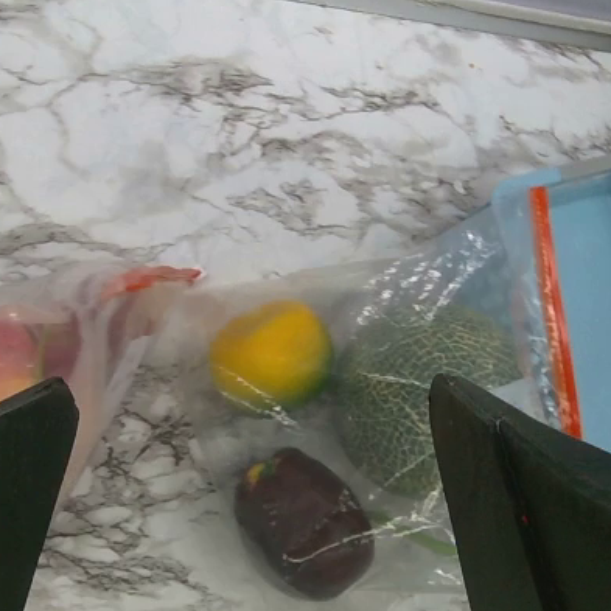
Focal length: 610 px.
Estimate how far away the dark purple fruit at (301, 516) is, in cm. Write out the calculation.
True size: about 8.3 cm
Edge pixels: (261, 462), (351, 583)
Apparent size = sqrt((351 - 261)^2 + (583 - 462)^2) = 151 px
Depth = focal length * true size / apparent size = 610 * 8.3 / 151 = 33.5 cm
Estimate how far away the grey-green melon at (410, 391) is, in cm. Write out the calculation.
True size: about 11.0 cm
Edge pixels: (356, 464), (471, 312)
Apparent size = sqrt((471 - 356)^2 + (464 - 312)^2) = 191 px
Depth = focal length * true size / apparent size = 610 * 11.0 / 191 = 35.1 cm
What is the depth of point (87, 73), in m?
0.409
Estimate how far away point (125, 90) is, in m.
0.415
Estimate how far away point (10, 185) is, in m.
0.381
